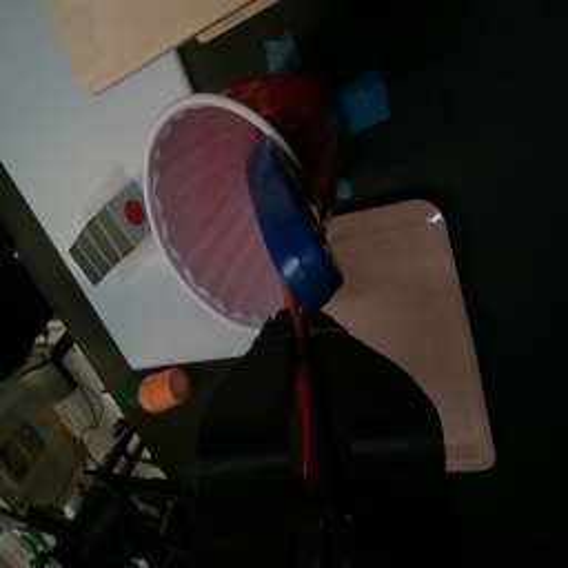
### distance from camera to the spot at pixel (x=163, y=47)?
Roughly 14.9 centimeters from the viewpoint.

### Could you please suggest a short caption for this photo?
Gripper holding a tool over a tabletop

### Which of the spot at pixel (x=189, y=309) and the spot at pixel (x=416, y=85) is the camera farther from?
I'd go with the spot at pixel (x=189, y=309).

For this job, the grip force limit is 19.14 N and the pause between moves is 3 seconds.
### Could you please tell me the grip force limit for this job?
19.14 N

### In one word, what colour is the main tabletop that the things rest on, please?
Black

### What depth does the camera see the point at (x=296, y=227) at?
11.1 centimeters or so.

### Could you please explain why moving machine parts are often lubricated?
Lubrication reduces friction and wear between the moving parts.

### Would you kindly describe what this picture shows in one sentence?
A dark gripper holds an object with a blue part and a red handle beside a ribbed, pale pink container, with flat boards or trays and a few small items on a dark table.

